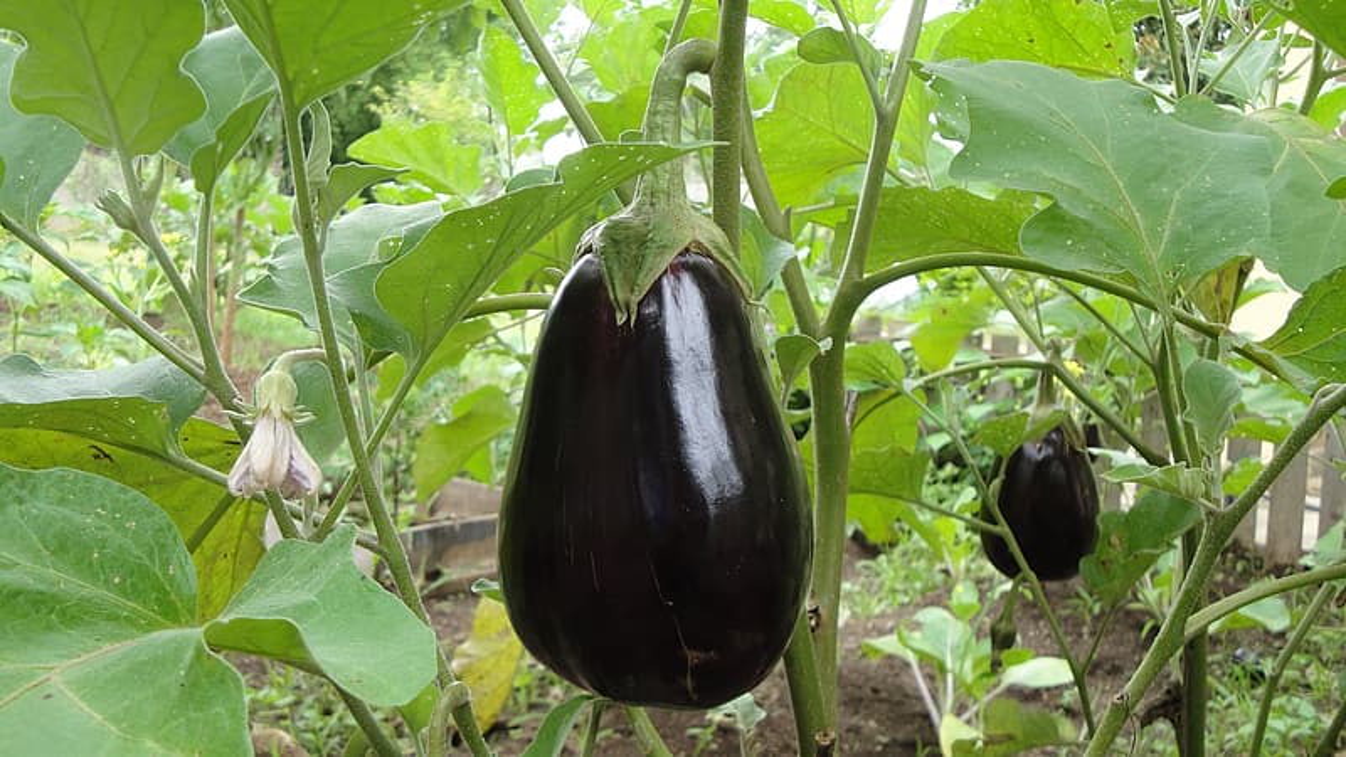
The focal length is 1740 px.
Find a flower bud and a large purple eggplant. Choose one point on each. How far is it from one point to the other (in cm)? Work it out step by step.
Flower bud: pixel (275, 444), depth ≈ 68.2 cm
Large purple eggplant: pixel (655, 495), depth ≈ 63.6 cm
Gap across the image ≈ 15.0 cm
Depth gap = 68.2 − 63.6 = 4.6 cm
Straight-line distance = √(gap across the image² + depth gap²) = √(15.0² + 4.6²) = 15.7 cm
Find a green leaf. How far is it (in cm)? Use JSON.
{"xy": [1111, 172], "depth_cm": 73.2}
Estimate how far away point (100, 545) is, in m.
0.596
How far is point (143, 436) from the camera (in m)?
0.735
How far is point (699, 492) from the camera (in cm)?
63.7
